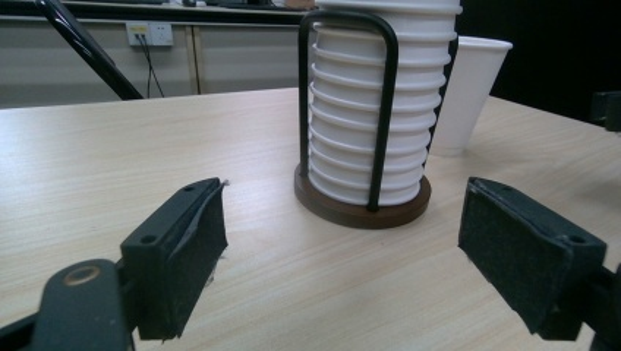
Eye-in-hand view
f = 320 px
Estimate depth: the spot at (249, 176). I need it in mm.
271 millimetres
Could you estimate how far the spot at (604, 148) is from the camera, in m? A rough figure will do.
0.37 metres
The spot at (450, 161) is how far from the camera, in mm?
318 millimetres
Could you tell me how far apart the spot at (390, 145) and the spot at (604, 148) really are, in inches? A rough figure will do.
14 inches
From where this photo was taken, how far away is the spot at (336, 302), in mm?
162 millimetres
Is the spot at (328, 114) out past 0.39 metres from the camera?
Nope
